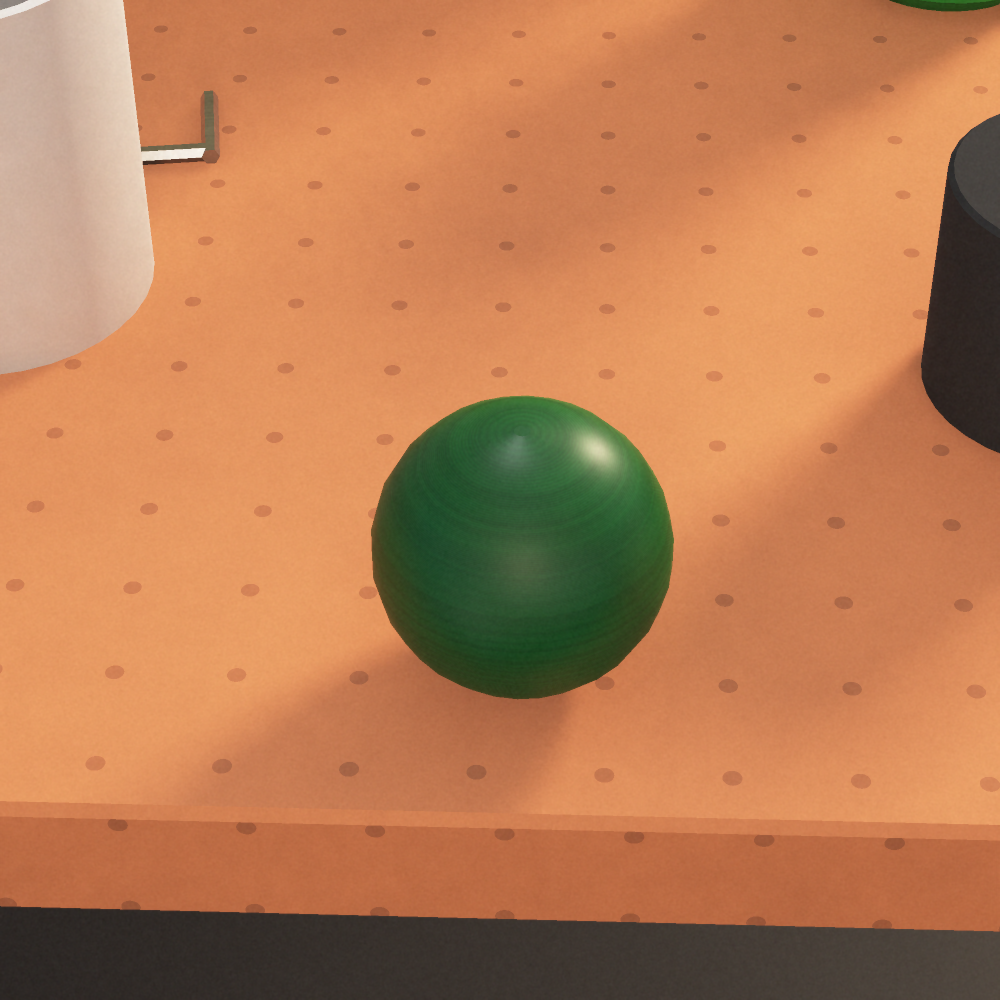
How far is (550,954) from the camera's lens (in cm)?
143.1

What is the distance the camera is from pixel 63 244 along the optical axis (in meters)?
0.539

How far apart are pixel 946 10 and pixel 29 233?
267mm

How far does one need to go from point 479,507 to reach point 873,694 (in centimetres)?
9.1

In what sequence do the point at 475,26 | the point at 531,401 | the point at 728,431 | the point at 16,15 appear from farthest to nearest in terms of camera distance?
the point at 475,26
the point at 728,431
the point at 16,15
the point at 531,401

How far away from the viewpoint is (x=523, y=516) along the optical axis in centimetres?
44.1

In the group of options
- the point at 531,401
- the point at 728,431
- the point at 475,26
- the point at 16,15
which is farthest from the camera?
the point at 475,26

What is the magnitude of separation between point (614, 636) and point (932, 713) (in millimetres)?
68

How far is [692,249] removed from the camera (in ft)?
1.925

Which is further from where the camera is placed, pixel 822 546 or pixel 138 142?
pixel 138 142

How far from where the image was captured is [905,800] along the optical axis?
0.458 m

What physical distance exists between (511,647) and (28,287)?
15.8cm

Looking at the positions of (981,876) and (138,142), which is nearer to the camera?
(981,876)

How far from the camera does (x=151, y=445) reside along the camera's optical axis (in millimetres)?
535

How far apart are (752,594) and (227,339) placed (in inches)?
5.49

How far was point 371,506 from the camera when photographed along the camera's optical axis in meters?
0.520

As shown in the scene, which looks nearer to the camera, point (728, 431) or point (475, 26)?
point (728, 431)

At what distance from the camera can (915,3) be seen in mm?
664

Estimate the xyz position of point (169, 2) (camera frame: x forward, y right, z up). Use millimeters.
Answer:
(672, -89, 134)

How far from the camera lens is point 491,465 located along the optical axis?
17.51 inches

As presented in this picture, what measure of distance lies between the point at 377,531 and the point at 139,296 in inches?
5.37

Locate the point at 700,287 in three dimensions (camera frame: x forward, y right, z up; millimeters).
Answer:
(576, 46, 49)

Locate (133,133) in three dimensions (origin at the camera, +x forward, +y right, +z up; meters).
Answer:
(0.551, -0.081, 0.081)
